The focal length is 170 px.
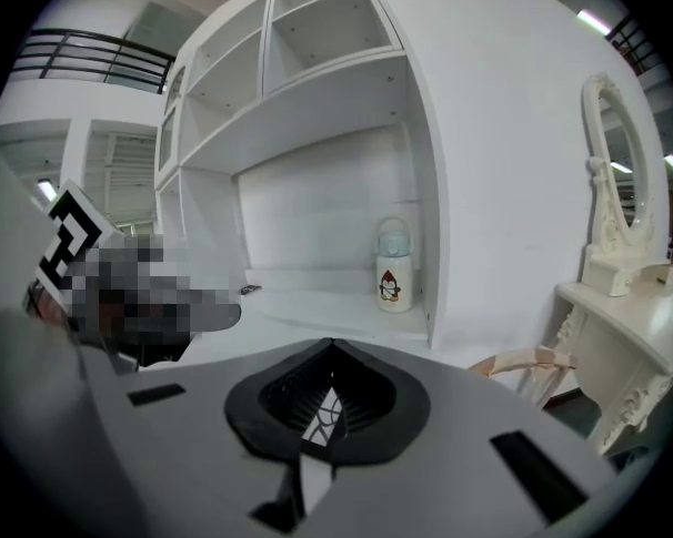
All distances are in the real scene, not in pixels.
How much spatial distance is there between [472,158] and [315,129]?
0.43 metres

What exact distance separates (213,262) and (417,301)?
2.262 ft

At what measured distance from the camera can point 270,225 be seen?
2.024 feet

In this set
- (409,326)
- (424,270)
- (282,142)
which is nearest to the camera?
(409,326)

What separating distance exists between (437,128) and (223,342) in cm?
57.2

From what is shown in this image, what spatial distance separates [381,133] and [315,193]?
0.27m

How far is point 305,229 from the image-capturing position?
1.855 feet

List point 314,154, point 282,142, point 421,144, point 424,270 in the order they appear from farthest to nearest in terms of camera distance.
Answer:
point 314,154 → point 282,142 → point 424,270 → point 421,144

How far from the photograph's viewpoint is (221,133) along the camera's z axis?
0.30 meters

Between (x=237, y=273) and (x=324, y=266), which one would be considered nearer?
(x=324, y=266)

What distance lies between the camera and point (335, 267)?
560 millimetres

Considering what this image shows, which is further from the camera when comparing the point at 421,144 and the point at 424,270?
the point at 424,270

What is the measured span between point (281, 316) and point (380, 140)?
566 millimetres

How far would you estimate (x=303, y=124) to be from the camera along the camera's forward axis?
34.7 centimetres

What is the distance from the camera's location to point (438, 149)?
0.581ft

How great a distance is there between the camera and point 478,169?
12.69 inches

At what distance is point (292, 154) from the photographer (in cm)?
50.1

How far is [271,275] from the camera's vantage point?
0.64 meters

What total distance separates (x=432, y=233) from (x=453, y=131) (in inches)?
13.29

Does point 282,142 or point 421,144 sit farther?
point 282,142

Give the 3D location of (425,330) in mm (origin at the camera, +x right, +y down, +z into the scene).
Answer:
(173, 120, 296)

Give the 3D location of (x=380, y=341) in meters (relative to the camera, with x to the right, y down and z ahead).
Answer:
(0.086, 0.142, 0.311)

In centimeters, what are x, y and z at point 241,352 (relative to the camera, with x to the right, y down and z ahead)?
(-19.7, 17.5, 30.5)
